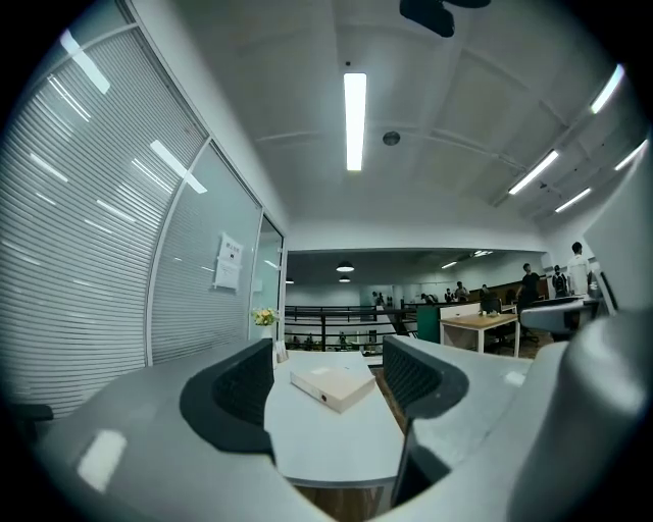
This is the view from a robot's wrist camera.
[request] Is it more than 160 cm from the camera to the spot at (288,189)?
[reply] yes
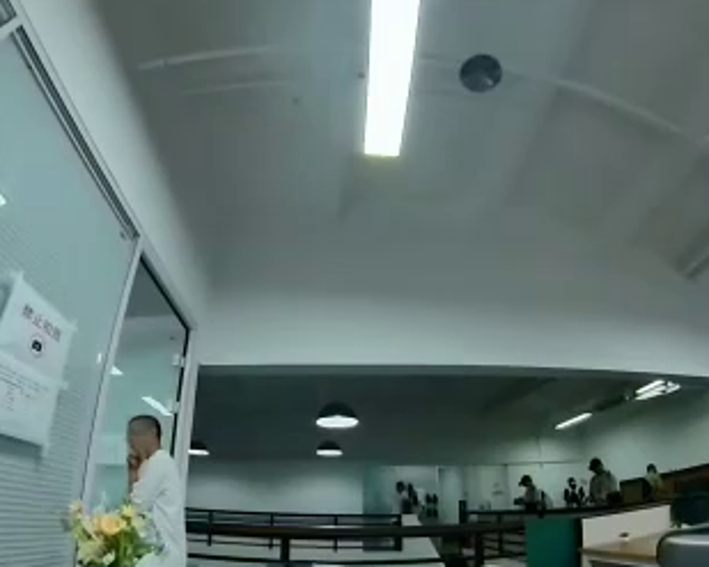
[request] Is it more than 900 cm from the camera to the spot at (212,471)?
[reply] no
